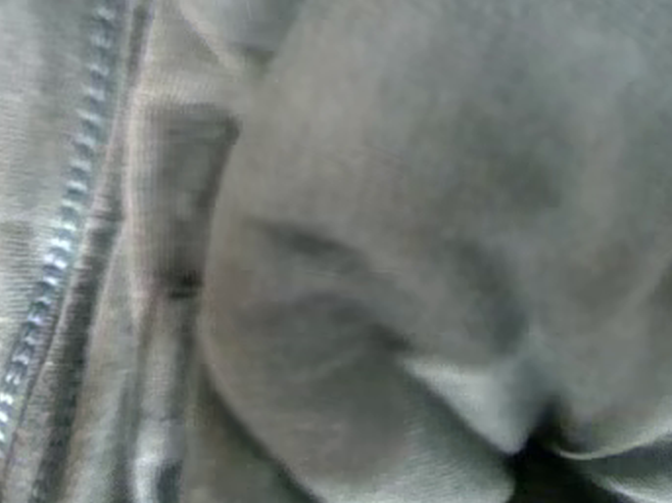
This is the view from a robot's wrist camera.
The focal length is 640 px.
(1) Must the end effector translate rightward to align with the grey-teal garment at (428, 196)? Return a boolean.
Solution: True
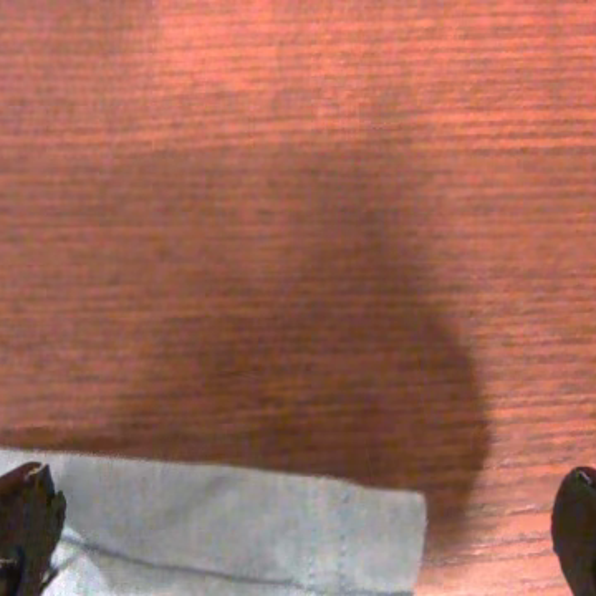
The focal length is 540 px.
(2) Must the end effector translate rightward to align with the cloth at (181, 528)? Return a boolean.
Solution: False
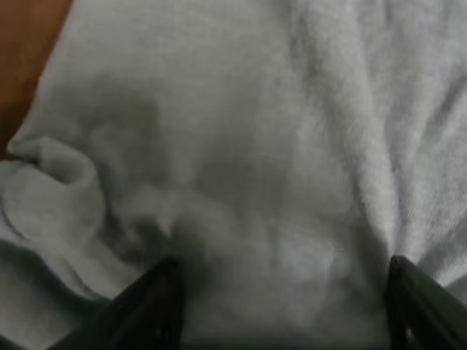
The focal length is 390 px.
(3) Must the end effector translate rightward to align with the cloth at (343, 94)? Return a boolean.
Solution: True
